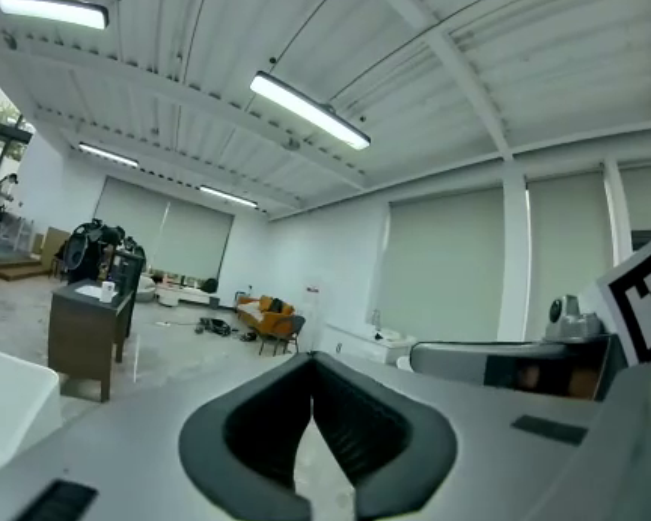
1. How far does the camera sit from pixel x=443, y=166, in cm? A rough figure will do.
234cm
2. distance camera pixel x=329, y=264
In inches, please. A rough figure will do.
155in
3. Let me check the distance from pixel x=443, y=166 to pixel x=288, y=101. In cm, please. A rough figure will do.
184cm
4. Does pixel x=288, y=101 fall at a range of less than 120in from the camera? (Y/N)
Y
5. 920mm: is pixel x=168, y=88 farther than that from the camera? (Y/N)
Y
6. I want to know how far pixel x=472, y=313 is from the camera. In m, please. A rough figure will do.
2.18m
